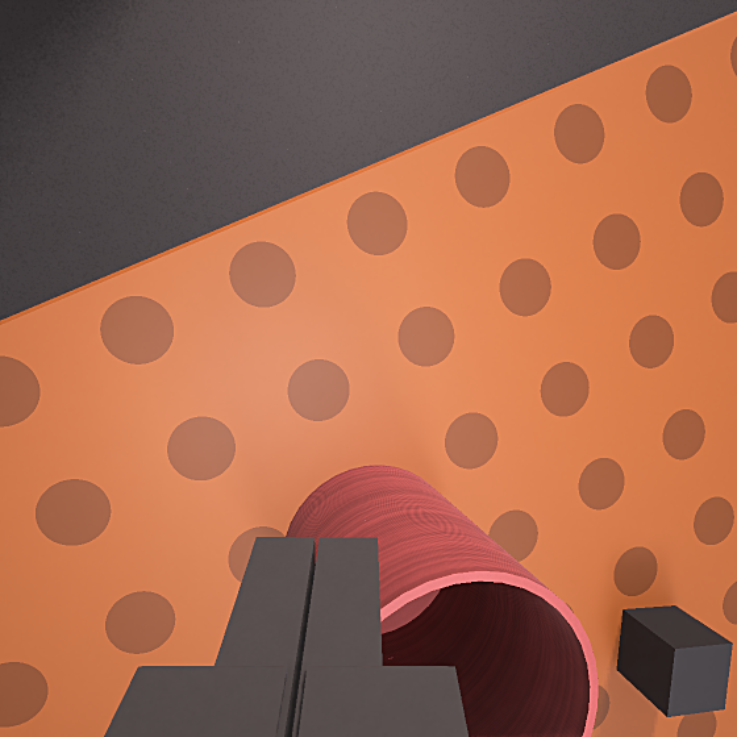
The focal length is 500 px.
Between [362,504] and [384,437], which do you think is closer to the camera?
[362,504]

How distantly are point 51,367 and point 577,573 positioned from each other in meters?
0.28

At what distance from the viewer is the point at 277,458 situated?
0.24 meters

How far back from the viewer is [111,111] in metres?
1.03

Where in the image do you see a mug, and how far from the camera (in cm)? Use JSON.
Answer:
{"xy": [462, 625], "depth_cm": 23.0}

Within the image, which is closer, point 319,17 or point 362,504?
point 362,504

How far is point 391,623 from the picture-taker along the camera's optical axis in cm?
25.4

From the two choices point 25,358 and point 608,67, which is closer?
point 25,358

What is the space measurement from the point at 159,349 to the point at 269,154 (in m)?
1.01

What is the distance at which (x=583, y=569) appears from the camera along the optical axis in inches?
11.15

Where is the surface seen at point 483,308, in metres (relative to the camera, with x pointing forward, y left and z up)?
(0.256, -0.059, 0.031)

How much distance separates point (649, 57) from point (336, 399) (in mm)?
245

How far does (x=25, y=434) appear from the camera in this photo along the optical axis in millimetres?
212

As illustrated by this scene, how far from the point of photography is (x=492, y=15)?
3.945ft

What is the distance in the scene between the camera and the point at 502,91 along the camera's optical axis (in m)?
1.22

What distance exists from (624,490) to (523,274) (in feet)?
0.45

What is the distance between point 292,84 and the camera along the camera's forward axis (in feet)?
3.64

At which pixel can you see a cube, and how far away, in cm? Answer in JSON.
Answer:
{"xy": [674, 660], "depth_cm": 25.6}

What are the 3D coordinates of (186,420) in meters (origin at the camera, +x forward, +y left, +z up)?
(0.227, 0.082, -0.024)
